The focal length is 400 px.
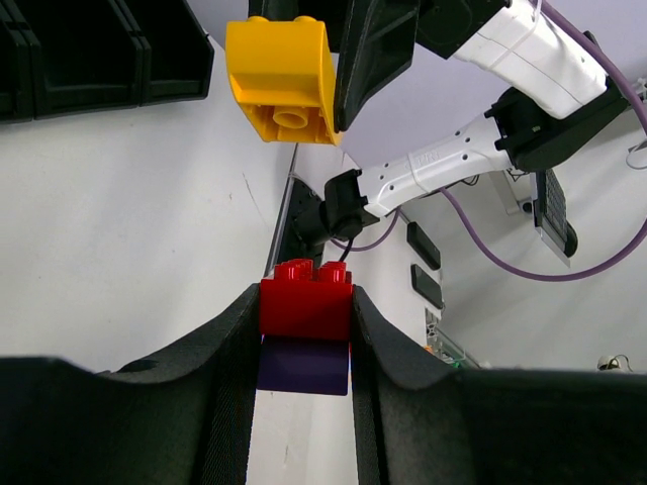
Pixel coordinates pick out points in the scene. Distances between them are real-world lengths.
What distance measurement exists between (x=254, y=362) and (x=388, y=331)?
46 mm

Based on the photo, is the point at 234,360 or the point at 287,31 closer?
the point at 234,360

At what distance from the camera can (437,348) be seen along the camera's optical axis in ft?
3.122

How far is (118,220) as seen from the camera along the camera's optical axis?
1.394 ft

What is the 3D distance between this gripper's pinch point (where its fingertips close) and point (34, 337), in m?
0.303

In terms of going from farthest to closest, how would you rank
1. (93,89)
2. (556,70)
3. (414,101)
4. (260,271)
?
(414,101) > (260,271) > (93,89) > (556,70)

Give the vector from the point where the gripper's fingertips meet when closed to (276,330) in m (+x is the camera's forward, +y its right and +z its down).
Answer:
(-0.018, -0.009, 0.011)

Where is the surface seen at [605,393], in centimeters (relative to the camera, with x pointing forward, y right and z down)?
(3.3, 2.4, 1.2)

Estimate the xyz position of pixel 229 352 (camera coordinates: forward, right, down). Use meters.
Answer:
(0.092, -0.021, 0.025)

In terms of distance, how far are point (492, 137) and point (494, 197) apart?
675 millimetres

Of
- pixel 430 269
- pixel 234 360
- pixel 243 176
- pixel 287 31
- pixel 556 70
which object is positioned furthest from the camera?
pixel 430 269

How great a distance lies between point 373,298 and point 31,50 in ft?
2.140

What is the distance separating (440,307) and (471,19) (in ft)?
2.861

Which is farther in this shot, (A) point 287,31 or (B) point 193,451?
(A) point 287,31

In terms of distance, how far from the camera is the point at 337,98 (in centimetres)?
15.0

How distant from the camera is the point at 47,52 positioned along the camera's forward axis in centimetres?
41.9

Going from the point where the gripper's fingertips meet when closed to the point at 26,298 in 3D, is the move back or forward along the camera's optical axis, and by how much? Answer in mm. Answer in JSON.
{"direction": "forward", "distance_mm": 185}

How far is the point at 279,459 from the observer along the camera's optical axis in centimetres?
48.4

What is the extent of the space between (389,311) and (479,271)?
0.675 m

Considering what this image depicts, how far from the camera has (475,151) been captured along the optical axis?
1.597 feet

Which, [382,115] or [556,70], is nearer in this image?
[556,70]

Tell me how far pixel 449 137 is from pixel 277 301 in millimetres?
447

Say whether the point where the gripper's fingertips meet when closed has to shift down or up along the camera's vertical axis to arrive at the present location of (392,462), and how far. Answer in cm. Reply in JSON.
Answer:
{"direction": "down", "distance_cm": 1.8}

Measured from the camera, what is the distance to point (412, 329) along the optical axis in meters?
0.905

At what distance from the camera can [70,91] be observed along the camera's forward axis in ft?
1.256

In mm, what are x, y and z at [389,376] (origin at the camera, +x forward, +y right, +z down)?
(67, 11, 22)

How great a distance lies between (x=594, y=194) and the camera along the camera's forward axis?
1.053 m
